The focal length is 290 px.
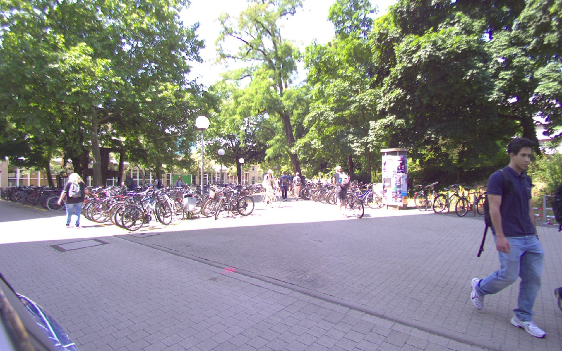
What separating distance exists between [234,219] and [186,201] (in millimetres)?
3712

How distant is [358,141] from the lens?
49.3 feet

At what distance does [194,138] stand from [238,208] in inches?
347

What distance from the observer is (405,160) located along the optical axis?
12.1 metres

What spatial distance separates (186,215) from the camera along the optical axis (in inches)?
425

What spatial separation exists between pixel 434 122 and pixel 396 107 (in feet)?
6.02

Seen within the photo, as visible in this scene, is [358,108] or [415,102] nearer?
[415,102]

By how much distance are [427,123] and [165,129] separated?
18085mm

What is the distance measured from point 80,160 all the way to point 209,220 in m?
18.3

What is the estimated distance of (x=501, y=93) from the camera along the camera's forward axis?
1126cm

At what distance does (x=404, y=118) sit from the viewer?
13933 millimetres

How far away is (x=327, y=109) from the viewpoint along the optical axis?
49.2 feet

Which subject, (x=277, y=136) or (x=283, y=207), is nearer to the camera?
(x=283, y=207)

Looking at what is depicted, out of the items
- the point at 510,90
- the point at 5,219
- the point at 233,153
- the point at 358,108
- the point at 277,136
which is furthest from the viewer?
the point at 233,153

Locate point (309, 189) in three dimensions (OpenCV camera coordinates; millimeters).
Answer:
(2128, 925, 19037)

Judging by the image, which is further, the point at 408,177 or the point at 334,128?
the point at 334,128

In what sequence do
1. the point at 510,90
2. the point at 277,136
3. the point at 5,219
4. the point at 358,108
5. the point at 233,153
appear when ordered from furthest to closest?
the point at 233,153 > the point at 277,136 > the point at 358,108 > the point at 510,90 > the point at 5,219

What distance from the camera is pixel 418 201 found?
14.0 m

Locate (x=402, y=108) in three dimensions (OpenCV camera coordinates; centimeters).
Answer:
(615, -310, 1422)

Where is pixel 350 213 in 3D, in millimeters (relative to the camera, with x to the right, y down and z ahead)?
(2500, 1302, 9923)

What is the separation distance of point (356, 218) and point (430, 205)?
5.43m

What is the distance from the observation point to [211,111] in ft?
60.7

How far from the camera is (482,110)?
509 inches
